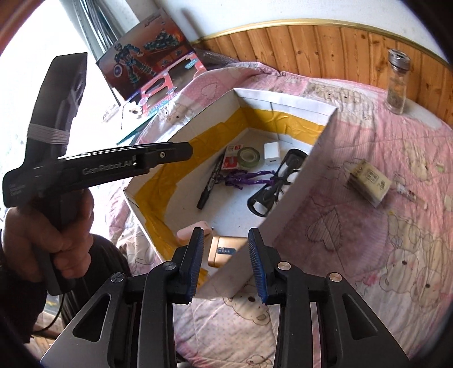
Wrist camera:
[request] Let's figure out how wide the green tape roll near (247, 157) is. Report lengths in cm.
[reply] 4.6 cm.
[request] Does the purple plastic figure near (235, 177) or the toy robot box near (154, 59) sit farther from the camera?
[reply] The toy robot box.
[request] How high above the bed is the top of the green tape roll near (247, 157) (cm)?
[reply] 1.7 cm.
